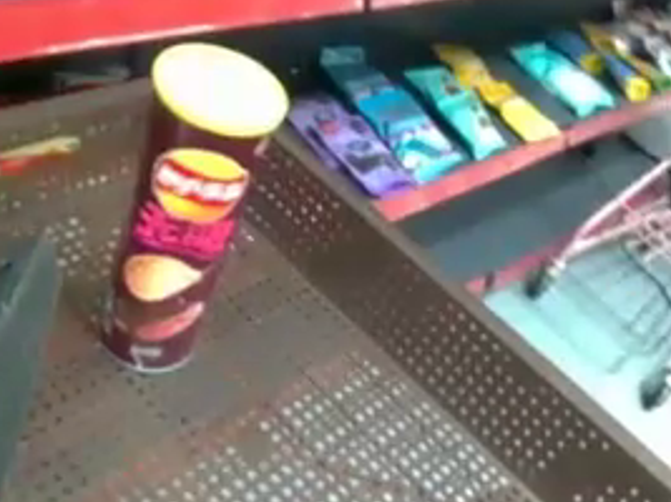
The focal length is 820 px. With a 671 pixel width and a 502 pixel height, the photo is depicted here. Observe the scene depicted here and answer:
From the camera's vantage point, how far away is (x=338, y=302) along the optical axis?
0.642 m

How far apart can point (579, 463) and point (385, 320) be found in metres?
0.170

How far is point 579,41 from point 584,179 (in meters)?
0.418

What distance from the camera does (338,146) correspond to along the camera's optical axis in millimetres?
1188

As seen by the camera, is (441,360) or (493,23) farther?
(493,23)

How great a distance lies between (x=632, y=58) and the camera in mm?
1720

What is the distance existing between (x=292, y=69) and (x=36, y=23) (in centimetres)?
71.9

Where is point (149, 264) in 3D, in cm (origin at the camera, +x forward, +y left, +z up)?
(48.6, 11.1, -0.8)

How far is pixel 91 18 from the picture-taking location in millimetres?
601

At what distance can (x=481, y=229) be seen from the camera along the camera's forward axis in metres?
1.721

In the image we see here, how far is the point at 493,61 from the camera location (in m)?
1.521

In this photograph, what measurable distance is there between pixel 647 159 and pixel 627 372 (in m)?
0.678

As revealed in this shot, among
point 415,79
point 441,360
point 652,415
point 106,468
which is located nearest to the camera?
point 106,468

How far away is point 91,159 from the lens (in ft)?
2.037

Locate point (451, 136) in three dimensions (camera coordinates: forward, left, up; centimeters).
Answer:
(131.2, -17.6, 17.8)

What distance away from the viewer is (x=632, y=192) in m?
1.769

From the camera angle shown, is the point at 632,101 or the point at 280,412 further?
the point at 632,101
